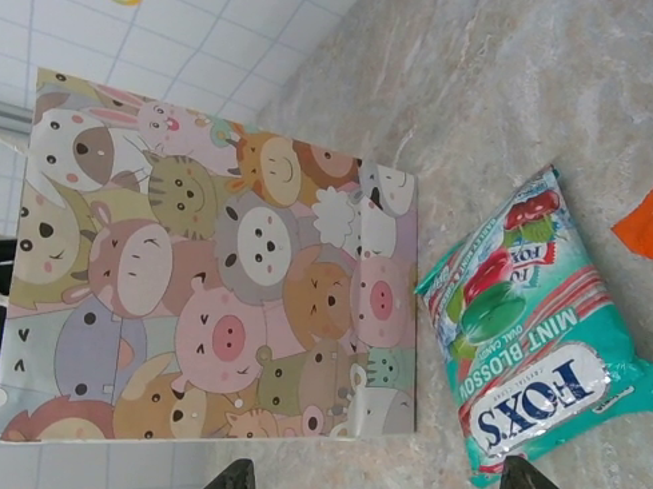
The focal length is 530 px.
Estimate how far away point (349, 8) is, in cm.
59.9
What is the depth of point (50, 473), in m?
0.708
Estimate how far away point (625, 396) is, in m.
0.252
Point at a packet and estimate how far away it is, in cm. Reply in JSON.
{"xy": [532, 337], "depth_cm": 28.2}
